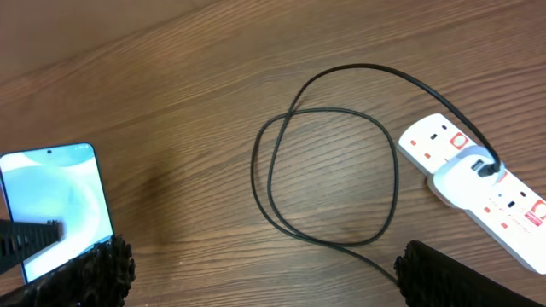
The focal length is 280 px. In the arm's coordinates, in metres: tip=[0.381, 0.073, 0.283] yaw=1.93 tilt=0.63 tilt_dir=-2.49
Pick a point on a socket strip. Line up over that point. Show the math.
Socket strip: at (510, 217)
Going straight down, the gripper lands at: (314, 214)
Offset right in the picture ≈ 0.216 m
Offset up in the picture ≈ 0.001 m
Picture right, in the arm's axes = (cos(yaw), sin(yaw)) = (cos(1.93), sin(1.93)) = (-0.352, 0.936)
Picture up, in the arm's axes = (-sin(yaw), cos(yaw)) = (-0.936, -0.352)
Move = offset right × picture right + offset up × picture up = 0.216 × (-0.352, 0.936) + 0.001 × (-0.936, -0.352) = (-0.077, 0.202) m
Target = tip + move = (0.381, 0.073) + (-0.077, 0.202) = (0.304, 0.275) m
Length of the move = √((-0.077)² + 0.202²) = 0.216 m
Lined up before the move (within 0.02 m)? 0.216 ≥ 0.02, so no
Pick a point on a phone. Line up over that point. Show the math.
Phone: at (49, 176)
Going straight down, the gripper lands at: (314, 214)
Offset right in the picture ≈ -0.236 m
Offset up in the picture ≈ 0.037 m
Picture right, in the arm's axes = (cos(yaw), sin(yaw)) = (cos(1.93), sin(1.93)) = (-0.352, 0.936)
Picture up, in the arm's axes = (-sin(yaw), cos(yaw)) = (-0.936, -0.352)
Move = offset right × picture right + offset up × picture up = -0.236 × (-0.352, 0.936) + 0.037 × (-0.936, -0.352) = (0.048, -0.234) m
Target = tip + move = (0.381, 0.073) + (0.048, -0.234) = (0.429, -0.161) m
Length of the move = √(0.048² + (-0.234)²) = 0.239 m
Lined up before the move (within 0.02 m)? 0.239 ≥ 0.02, so no
